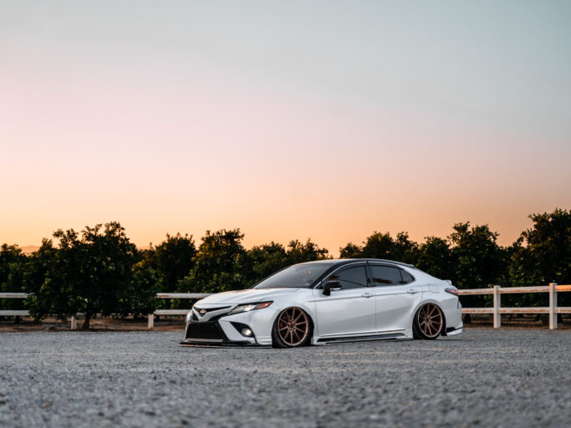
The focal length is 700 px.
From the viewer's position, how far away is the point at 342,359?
9179mm

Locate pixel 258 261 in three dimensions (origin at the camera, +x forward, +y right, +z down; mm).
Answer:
(72916, -2797, 4950)

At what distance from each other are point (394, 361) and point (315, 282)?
3658 mm

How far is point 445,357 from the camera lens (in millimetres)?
9200

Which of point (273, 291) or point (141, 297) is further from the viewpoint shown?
point (141, 297)

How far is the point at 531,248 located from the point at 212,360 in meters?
23.6

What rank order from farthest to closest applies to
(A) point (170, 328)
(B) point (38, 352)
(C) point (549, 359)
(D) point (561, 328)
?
(A) point (170, 328), (D) point (561, 328), (B) point (38, 352), (C) point (549, 359)

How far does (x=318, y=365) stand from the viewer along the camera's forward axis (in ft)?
27.2

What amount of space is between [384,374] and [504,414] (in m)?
2.37

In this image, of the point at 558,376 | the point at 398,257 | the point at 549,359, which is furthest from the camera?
the point at 398,257

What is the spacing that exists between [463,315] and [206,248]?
25.4 m

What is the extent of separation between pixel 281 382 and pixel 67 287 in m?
15.3

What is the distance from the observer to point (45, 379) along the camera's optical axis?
7.08 m

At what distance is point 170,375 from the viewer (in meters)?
7.27

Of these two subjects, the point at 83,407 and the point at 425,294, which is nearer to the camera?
the point at 83,407

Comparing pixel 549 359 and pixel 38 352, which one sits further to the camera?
pixel 38 352

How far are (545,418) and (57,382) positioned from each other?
4.54 metres

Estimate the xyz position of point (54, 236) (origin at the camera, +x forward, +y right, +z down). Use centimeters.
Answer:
(2125, -701, 68)

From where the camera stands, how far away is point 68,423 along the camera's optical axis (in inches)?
192

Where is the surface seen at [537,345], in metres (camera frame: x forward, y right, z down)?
(11.51, 4.18, 2.19)

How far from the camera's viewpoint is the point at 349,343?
40.5ft

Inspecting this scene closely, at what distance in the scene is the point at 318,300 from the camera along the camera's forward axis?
11876mm

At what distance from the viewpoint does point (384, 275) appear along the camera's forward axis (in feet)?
42.2
